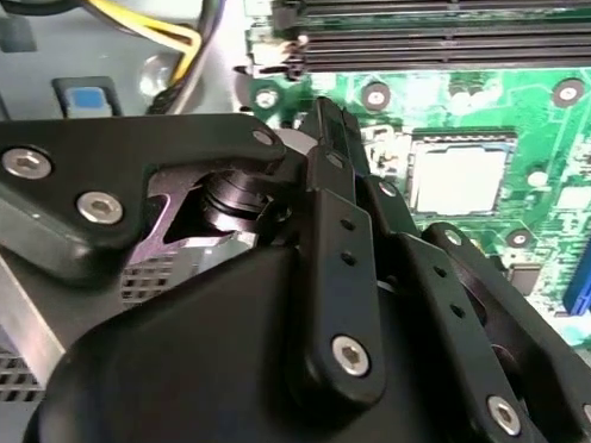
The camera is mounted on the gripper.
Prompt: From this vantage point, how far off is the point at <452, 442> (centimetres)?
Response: 7.3 cm

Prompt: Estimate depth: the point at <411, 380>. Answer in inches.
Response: 3.2 in

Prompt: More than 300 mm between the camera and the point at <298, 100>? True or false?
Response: false

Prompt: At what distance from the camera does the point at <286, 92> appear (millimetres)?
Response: 186 mm

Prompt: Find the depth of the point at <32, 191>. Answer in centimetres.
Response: 7.0 cm

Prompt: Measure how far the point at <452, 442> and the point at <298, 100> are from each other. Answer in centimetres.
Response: 14.3 cm

